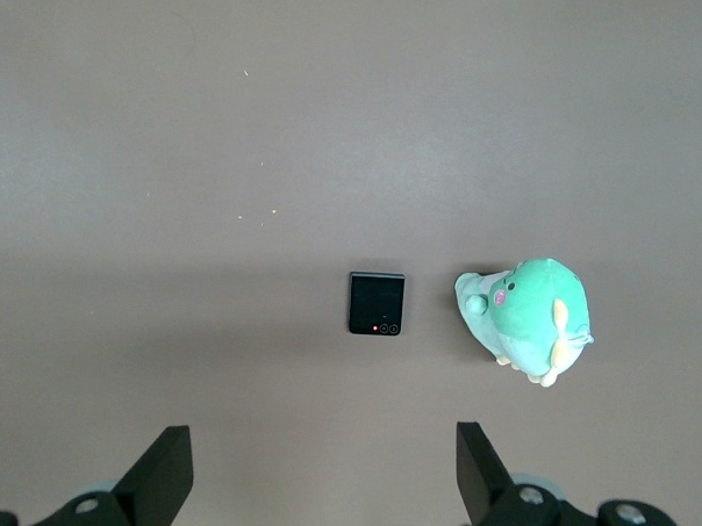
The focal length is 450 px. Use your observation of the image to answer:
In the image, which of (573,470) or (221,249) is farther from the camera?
(573,470)

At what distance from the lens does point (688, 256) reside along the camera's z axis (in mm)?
602

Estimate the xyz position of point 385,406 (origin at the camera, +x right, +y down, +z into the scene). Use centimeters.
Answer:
(4.8, 20.2, 62.7)

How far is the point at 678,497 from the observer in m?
0.65

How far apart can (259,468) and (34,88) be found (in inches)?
23.15

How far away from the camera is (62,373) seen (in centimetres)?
61.9

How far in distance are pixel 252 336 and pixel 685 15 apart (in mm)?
694

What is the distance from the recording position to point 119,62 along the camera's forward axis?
0.57 meters

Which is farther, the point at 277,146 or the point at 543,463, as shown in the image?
the point at 543,463

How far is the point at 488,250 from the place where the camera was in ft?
1.97

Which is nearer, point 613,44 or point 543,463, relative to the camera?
point 613,44

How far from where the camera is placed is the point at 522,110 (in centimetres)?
58.0

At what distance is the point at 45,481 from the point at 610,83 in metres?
0.95

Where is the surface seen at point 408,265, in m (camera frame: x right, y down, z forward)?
(0.077, 0.003, 0.604)

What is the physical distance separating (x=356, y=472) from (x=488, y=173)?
1.492 ft

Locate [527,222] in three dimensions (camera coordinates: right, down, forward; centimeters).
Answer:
(23.5, -5.4, 59.7)

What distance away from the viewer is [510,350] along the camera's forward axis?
0.46m

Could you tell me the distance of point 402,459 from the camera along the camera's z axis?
0.64 m

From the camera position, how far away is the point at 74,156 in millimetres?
584

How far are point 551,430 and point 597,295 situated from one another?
202mm

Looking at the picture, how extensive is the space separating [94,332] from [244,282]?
0.719ft
